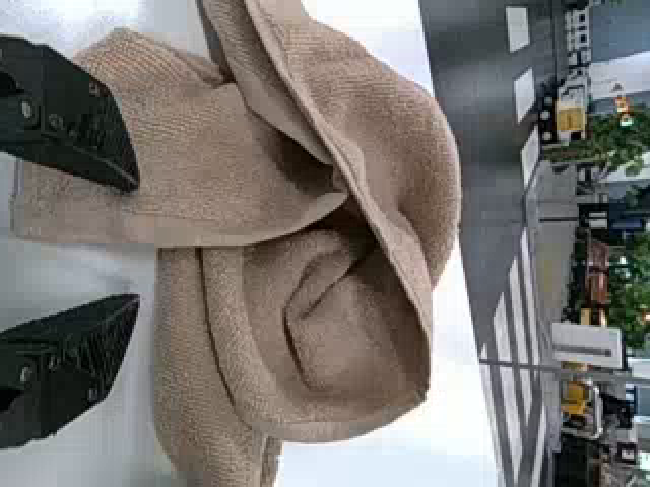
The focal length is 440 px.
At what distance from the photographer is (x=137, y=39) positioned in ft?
0.60

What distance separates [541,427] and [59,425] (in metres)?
8.00

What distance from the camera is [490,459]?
0.75 meters

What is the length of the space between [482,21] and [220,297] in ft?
16.98

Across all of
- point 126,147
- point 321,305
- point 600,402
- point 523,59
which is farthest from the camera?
point 600,402

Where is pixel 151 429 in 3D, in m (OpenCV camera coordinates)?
(-0.082, 0.088, 0.202)

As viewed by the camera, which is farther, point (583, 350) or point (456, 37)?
point (583, 350)

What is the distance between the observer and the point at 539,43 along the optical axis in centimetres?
806.0

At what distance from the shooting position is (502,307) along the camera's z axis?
483.0 centimetres

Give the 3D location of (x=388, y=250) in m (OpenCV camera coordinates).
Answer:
(0.031, 0.004, 0.220)

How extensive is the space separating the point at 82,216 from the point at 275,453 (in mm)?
157

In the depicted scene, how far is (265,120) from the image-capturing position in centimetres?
22.3

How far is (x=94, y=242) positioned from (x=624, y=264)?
1309.7 centimetres

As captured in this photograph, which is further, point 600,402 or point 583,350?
point 600,402

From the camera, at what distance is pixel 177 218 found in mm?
197

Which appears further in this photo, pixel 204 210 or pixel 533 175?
pixel 533 175

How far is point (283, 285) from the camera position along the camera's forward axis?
0.23m

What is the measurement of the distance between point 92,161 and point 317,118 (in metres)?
0.10

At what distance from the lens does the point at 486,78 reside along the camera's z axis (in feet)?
15.02

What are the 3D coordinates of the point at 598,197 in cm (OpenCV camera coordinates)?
(582.1, -97.9, 979.6)

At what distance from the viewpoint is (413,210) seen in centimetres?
27.1

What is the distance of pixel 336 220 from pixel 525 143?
273.63 inches

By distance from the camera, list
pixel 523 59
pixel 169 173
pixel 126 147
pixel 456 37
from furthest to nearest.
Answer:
pixel 523 59 > pixel 456 37 > pixel 169 173 > pixel 126 147
